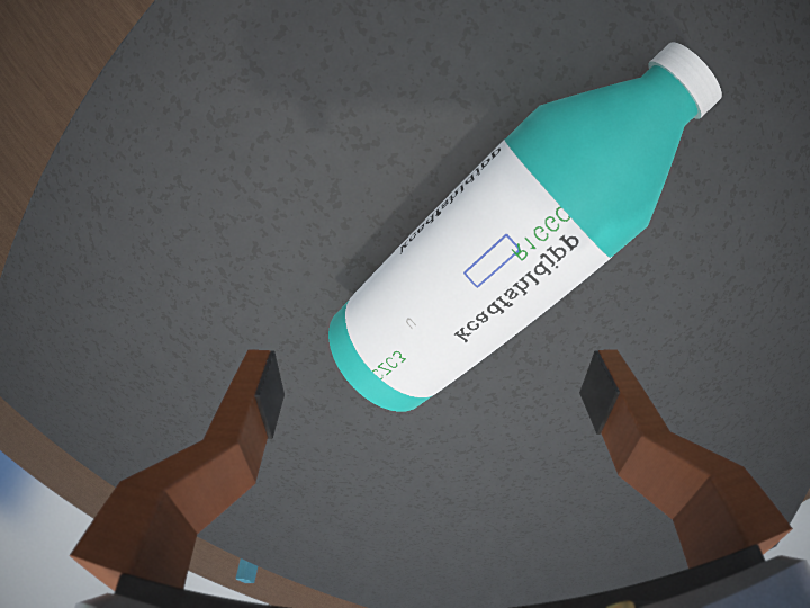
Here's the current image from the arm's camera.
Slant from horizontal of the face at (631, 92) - 66 deg
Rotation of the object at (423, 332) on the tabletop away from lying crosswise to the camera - 50 deg
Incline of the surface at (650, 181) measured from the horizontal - 30 deg
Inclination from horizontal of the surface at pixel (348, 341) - 55 deg
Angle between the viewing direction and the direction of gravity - 37 deg
